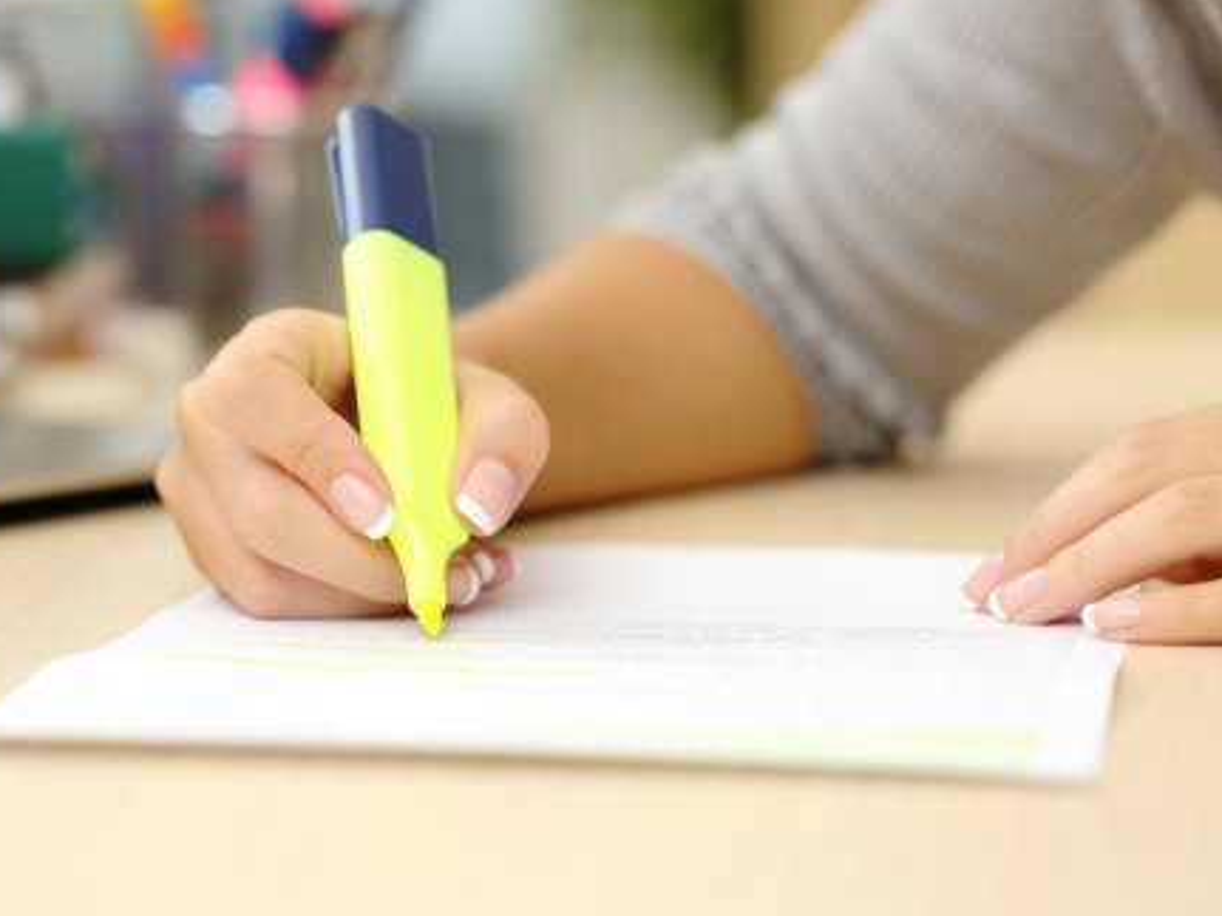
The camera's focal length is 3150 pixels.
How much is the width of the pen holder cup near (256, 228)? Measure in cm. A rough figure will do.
8 centimeters
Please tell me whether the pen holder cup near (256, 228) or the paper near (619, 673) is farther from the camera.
The pen holder cup
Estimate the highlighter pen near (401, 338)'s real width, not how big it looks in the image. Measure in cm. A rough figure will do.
2 centimeters
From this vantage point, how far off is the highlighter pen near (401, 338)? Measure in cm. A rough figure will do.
71 centimeters
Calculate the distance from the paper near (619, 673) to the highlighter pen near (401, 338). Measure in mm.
116 millimeters
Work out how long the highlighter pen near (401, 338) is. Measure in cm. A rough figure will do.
12 centimeters
